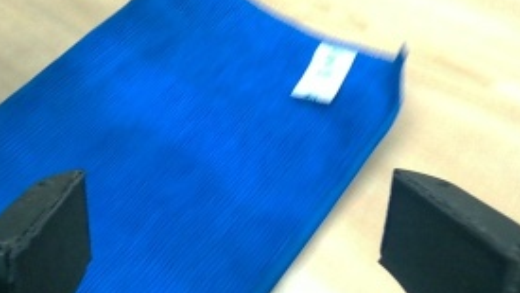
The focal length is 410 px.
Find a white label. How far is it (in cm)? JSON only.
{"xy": [318, 86], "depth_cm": 21.2}
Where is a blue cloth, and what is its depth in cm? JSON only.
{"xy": [220, 161], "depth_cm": 19.7}
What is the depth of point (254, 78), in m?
0.22
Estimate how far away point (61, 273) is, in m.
0.08
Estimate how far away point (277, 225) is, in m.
0.18
